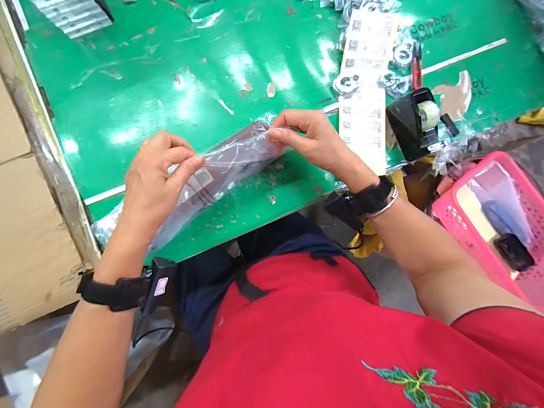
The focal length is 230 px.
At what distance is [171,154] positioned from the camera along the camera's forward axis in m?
0.295

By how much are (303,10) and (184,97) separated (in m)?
0.286

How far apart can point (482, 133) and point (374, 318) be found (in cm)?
47.3

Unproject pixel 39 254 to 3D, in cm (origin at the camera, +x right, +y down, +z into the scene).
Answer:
(-37.9, 8.2, 37.2)

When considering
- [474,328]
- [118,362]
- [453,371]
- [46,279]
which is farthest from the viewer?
[46,279]

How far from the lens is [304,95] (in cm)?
43.3

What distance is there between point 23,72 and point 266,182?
1.524 feet

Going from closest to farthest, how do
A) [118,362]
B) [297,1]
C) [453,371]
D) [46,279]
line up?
[453,371] → [118,362] → [46,279] → [297,1]

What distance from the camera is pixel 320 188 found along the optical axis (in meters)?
0.426

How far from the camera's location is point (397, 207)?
328 mm

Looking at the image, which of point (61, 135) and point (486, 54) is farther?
point (486, 54)

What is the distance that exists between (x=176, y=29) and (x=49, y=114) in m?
0.269

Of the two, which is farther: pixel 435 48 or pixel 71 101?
pixel 435 48

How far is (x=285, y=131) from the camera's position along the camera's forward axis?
333 mm

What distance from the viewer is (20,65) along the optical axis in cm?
39.9

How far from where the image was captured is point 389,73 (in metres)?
0.437

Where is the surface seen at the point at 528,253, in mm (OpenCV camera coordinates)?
(668, 129, 594)

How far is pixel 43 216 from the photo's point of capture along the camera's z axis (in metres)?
0.380

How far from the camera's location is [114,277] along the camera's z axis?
25.1 centimetres

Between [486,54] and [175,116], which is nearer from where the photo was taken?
[175,116]

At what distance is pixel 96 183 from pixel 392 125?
1.810 ft

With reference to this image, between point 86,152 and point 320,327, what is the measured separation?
0.450 metres

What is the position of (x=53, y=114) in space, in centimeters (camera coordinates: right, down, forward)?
(-38.0, -15.6, 39.8)
